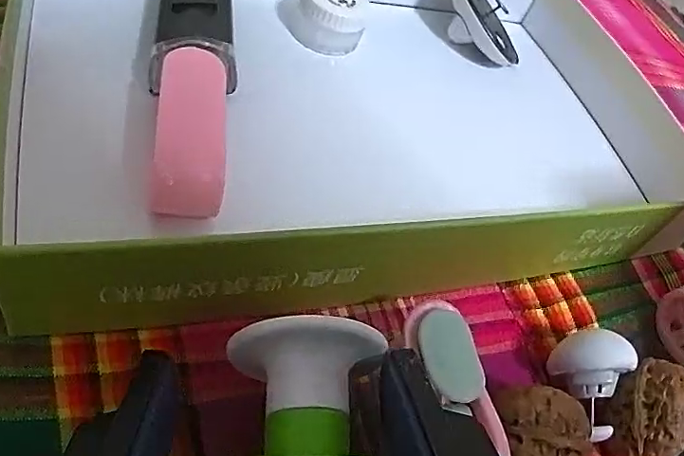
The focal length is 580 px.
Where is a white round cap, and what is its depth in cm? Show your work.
Pixel: (333, 15)
Endpoints: (297, 10), (364, 27)
Apparent span = sqrt((364 - 297)**2 + (27 - 10)**2) = 69 px
Physical span ~ 2.5 cm
Depth = focal length * physical span / apparent span = 580 * 2.5 / 69 = 21.0 cm
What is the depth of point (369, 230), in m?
0.121
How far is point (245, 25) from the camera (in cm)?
21.2
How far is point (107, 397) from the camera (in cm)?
12.0
